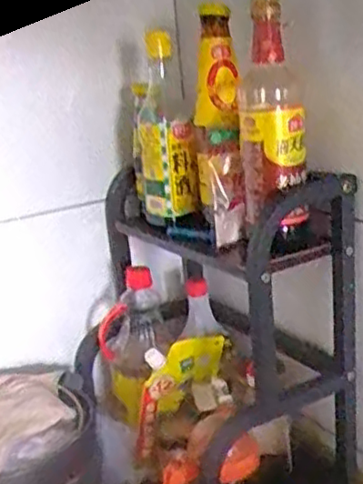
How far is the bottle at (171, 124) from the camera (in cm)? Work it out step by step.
Edge pixels: (148, 30), (190, 239)
Physical span ≈ 28.0 cm
Apparent span = √((190 − 148)² + (239 − 30)²) = 213 px
Focal length ≈ 690 px
Depth = focal length × physical span ÷ apparent span = 690 × 28.0 ÷ 213 = 90.7 cm
